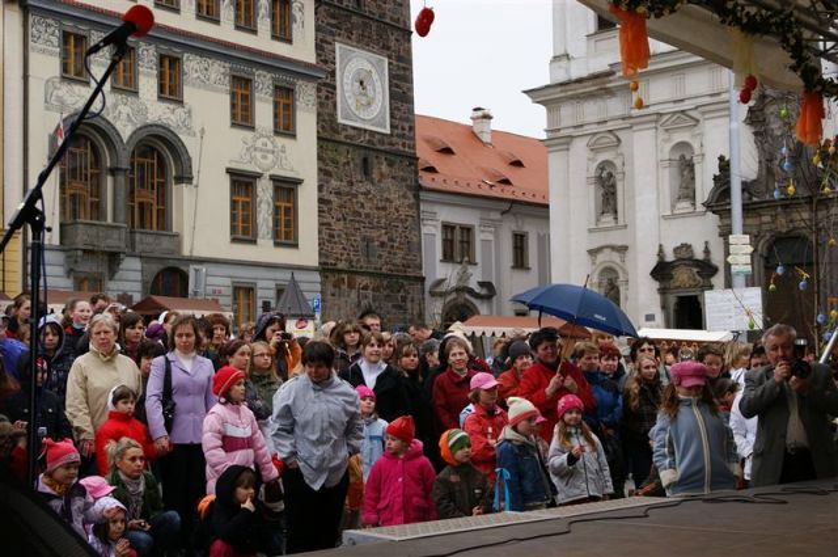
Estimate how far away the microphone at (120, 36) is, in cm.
550.0
